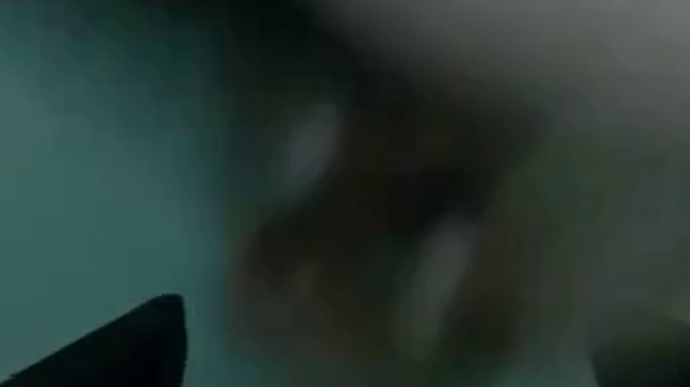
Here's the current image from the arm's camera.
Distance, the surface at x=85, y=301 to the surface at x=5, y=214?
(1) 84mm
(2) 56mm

2

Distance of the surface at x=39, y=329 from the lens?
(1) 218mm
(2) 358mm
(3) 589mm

1

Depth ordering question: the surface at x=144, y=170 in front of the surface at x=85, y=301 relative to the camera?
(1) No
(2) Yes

1

